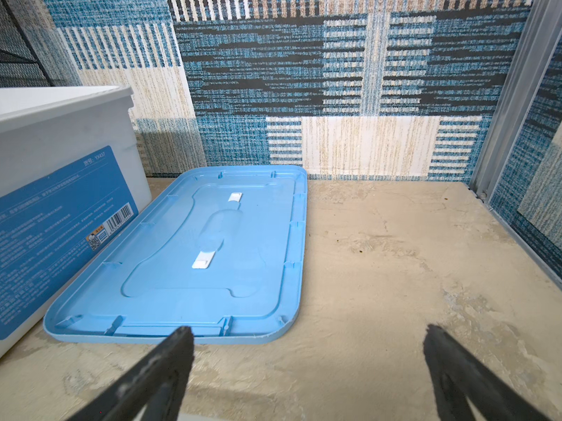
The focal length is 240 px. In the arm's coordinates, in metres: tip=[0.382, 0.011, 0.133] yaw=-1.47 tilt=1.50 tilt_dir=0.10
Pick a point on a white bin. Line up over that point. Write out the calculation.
White bin: pixel (40, 127)
Going straight down, the gripper lands: below the picture
Offset right in the picture: about -0.244 m
Offset up in the picture: about 0.170 m
Picture right, in the arm's axes = (cos(yaw), sin(yaw)) = (cos(-1.47), sin(-1.47)) = (0.101, -0.995)
Picture up, in the arm's axes = (-sin(yaw), cos(yaw)) = (0.995, 0.101)
Move = offset right * picture right + offset up * picture up = -0.244 * (0.101, -0.995) + 0.170 * (0.995, 0.101) = (0.145, 0.260) m
Target = tip + move = (0.382, 0.011) + (0.145, 0.260) = (0.527, 0.271) m
Distance to move = sqrt(0.145^2 + 0.260^2) = 0.298 m
Lined up before the move (within 0.02 m)? 0.298 >= 0.02, so no
